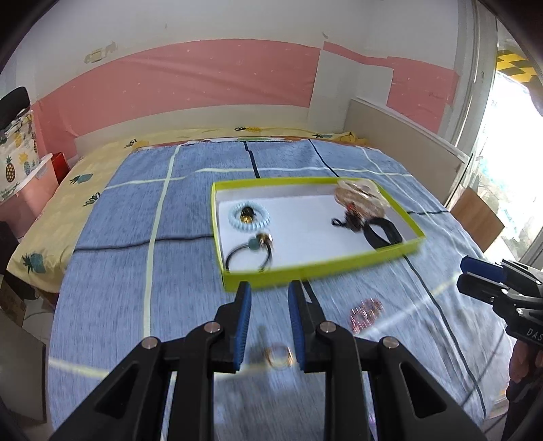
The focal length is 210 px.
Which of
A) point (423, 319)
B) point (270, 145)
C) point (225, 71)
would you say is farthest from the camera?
point (225, 71)

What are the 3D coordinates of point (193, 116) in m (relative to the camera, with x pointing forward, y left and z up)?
(1.125, 0.483, 0.747)

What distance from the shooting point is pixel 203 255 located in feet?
0.72

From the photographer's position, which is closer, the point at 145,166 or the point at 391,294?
the point at 391,294

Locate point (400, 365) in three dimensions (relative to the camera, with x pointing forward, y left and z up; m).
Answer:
(0.051, -0.046, -0.047)

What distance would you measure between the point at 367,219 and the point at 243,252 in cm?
18.2

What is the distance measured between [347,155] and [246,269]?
0.42 m

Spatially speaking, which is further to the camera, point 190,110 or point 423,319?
point 190,110

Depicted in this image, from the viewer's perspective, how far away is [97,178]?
0.77 meters

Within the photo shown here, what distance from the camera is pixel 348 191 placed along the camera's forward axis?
29.5cm

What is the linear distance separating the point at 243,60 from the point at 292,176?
3.655ft

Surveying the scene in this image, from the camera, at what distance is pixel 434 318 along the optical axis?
0.590 ft

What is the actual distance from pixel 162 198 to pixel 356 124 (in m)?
1.40

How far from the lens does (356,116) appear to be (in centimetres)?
120.3

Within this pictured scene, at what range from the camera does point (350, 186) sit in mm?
303

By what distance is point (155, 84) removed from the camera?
89.9cm

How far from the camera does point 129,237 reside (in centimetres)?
22.5
